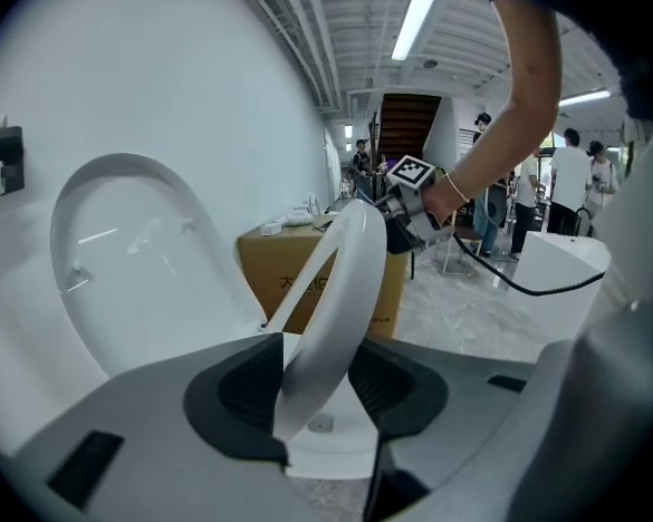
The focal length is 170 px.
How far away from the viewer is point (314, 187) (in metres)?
2.455

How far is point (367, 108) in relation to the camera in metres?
3.029

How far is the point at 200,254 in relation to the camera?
35.0 cm

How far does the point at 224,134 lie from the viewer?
606 millimetres

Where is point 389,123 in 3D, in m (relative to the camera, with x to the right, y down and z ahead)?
(1.470, -3.106, 3.064)

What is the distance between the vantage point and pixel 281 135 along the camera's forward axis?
123.6 centimetres

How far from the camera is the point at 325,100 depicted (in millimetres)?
2427

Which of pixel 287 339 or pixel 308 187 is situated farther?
pixel 308 187

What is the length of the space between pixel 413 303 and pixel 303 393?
1.332m

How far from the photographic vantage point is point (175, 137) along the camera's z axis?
0.372m

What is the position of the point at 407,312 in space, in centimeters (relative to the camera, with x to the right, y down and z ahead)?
(57.6, 36.8, 111.7)

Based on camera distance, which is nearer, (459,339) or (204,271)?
(204,271)

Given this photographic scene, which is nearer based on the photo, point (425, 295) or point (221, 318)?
point (221, 318)

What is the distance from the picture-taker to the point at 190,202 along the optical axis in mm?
311

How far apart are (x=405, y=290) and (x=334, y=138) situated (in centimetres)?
486.2

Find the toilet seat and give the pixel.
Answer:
[348,269]

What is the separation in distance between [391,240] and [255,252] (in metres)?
0.654

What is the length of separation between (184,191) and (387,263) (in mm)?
735
